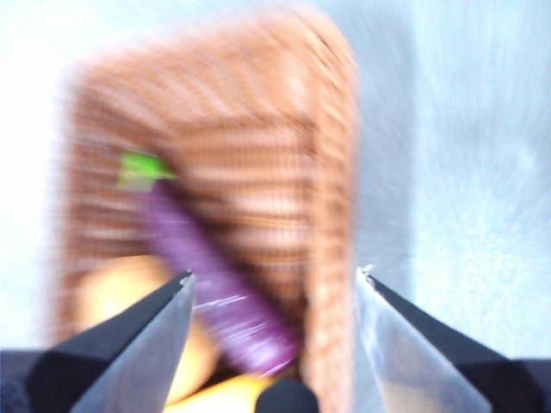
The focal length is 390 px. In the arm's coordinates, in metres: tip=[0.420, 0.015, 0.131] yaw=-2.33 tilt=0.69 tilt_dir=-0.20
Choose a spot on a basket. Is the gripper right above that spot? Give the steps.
Basket: pixel (331, 172)
Spot straight below the gripper: (326, 281)
Gap right in the picture ≈ 0.007 m
Gap up in the picture ≈ 0.049 m
Picture right, in the arm's axes = (cos(yaw), sin(yaw)) = (cos(-2.33), sin(-2.33)) = (-0.688, -0.725)
Picture up, in the arm's axes = (-sin(yaw), cos(yaw)) = (0.725, -0.688)
Move = gap right × picture right + gap up × picture up = 0.007 × (-0.688, -0.725) + 0.049 × (0.725, -0.688) = (0.031, -0.039) m
Goal = tip + move = (0.420, 0.015) + (0.031, -0.039) = (0.451, -0.024) m
Distance to move = √(0.031² + (-0.039)²) = 0.050 m
Lined up (within 0.02 m)? 0.050 ≥ 0.02, so no
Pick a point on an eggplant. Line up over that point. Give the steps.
Eggplant: pixel (219, 288)
Spot straight below the gripper: (326, 281)
Gap right in the picture ≈ -0.062 m
Gap up in the picture ≈ -0.004 m
Picture right, in the arm's axes = (cos(yaw), sin(yaw)) = (cos(-2.33), sin(-2.33)) = (-0.688, -0.725)
Picture up, in the arm's axes = (-sin(yaw), cos(yaw)) = (0.725, -0.688)
Move = gap right × picture right + gap up × picture up = -0.062 × (-0.688, -0.725) + (-0.004) × (0.725, -0.688) = (0.040, 0.048) m
Goal = tip + move = (0.420, 0.015) + (0.040, 0.048) = (0.460, 0.063) m
Distance to move = √(0.040² + 0.048²) = 0.062 m
Lined up to begin with (within 0.02 m)? 0.062 ≥ 0.02, so no
